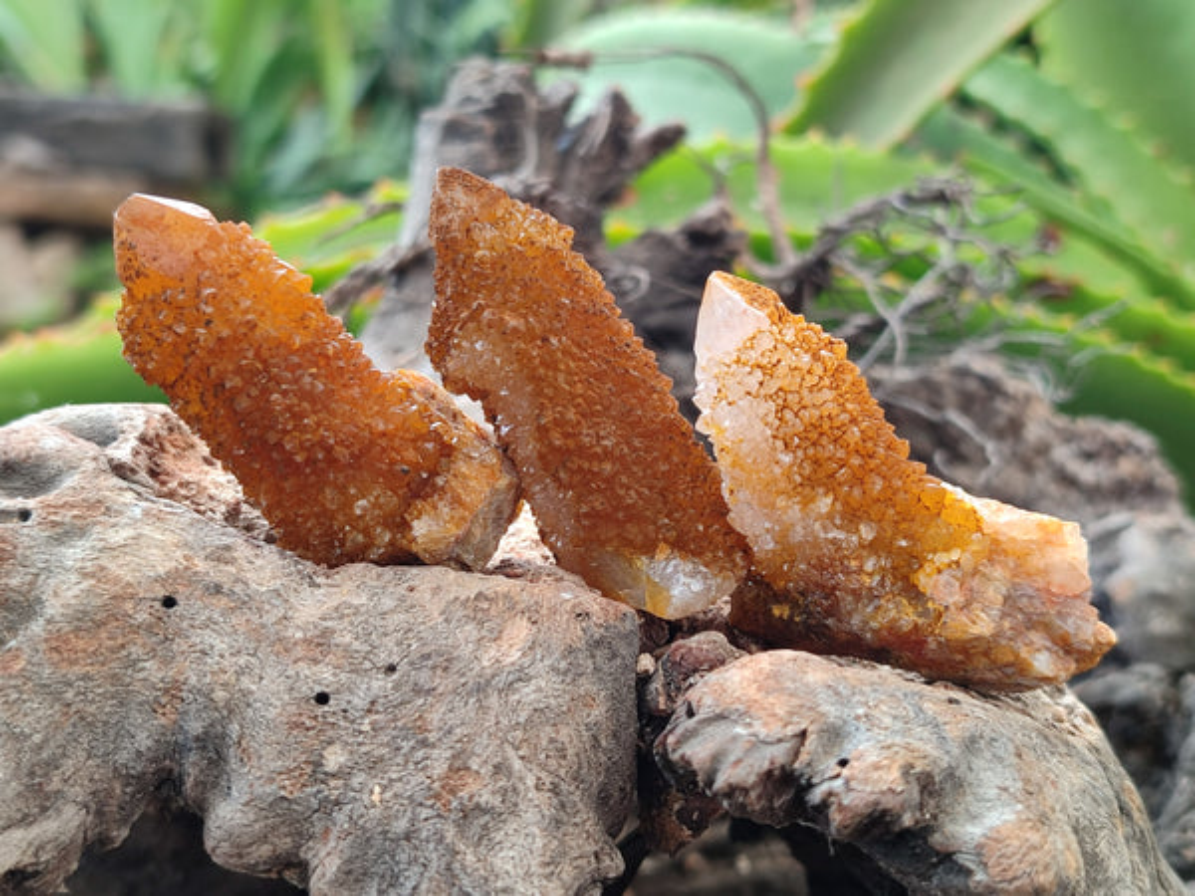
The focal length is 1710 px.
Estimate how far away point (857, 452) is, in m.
0.240
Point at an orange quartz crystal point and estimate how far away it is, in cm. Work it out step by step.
Position in the image: (574, 405)
Edges: (439, 174), (698, 608)
Size in the image = √((698 − 439)² + (608 − 174)²) = 505 px
Physical size ≈ 7.2 cm
Depth = focal length × physical size / size in the image = 1710 × 7.2 / 505 = 24.4 cm
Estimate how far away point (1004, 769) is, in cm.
22.3
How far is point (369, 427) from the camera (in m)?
0.239
